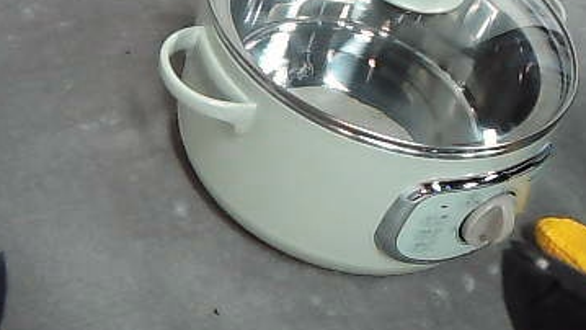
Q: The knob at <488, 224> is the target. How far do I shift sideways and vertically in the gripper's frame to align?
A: Right: 133 mm, down: 132 mm.
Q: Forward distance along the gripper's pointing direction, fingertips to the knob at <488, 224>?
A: 261 mm.
